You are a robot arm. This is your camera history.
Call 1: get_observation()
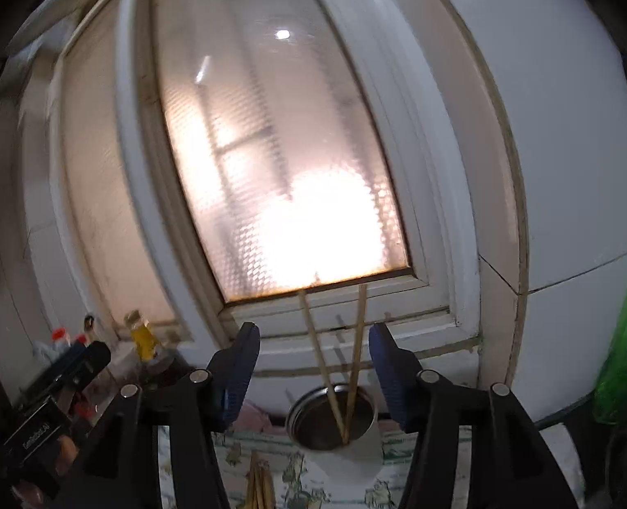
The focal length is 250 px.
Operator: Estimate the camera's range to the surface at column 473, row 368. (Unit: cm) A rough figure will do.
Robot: About 25 centimetres
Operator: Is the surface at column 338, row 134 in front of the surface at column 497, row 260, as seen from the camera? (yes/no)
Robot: No
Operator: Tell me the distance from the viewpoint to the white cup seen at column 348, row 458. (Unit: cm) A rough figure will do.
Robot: About 17 centimetres
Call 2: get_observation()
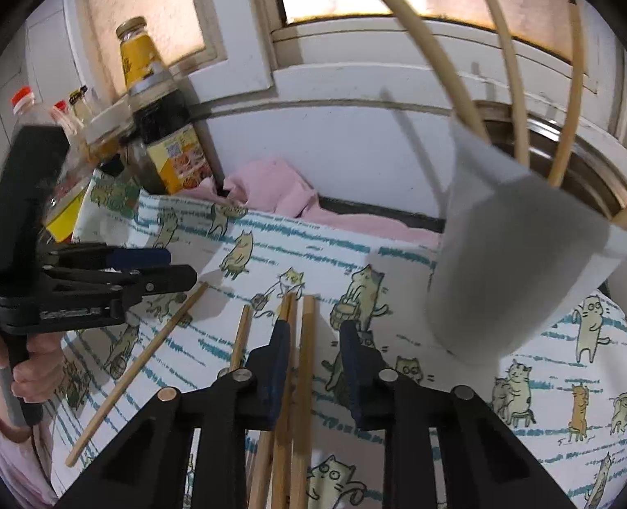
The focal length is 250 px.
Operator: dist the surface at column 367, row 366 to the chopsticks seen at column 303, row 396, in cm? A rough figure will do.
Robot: About 6 centimetres
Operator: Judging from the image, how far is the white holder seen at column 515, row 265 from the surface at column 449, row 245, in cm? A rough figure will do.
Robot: About 4 centimetres
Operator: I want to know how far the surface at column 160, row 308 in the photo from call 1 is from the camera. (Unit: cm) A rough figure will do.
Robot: About 41 centimetres
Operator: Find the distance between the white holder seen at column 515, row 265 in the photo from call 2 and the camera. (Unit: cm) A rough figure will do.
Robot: About 6 centimetres
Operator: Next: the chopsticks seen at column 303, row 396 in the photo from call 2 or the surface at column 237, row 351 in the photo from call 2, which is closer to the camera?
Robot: The chopsticks seen at column 303, row 396 in the photo from call 2
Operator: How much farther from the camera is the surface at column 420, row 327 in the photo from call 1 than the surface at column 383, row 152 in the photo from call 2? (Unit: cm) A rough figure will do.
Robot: 11 centimetres
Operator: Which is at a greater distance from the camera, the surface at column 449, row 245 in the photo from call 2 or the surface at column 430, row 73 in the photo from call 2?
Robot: The surface at column 430, row 73 in the photo from call 2
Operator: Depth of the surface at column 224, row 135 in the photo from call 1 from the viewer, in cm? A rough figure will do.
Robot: About 34 centimetres
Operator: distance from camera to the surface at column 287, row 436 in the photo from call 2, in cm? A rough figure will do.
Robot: About 11 centimetres
